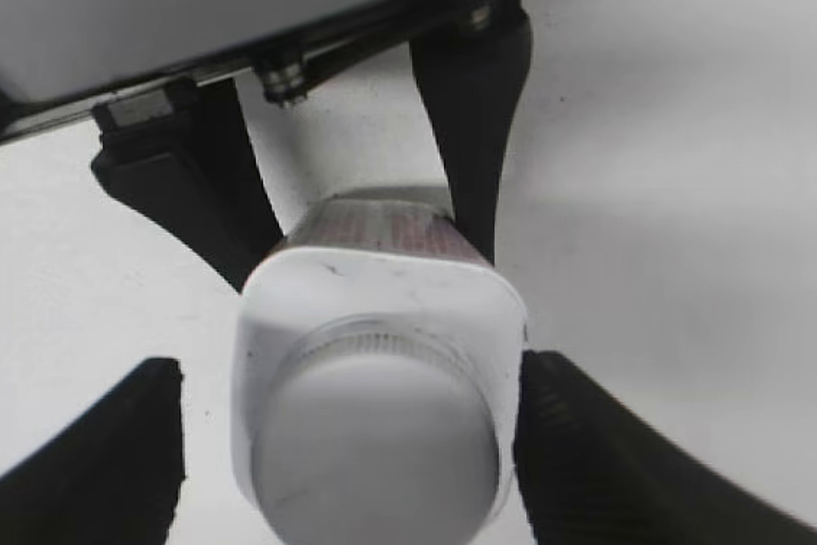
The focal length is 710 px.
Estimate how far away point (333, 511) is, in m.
0.112
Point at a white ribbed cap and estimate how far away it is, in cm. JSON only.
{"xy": [375, 451], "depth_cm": 11.0}
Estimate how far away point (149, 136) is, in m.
0.154
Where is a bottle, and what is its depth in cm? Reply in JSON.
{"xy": [381, 337], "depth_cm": 11.5}
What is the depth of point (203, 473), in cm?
24.9
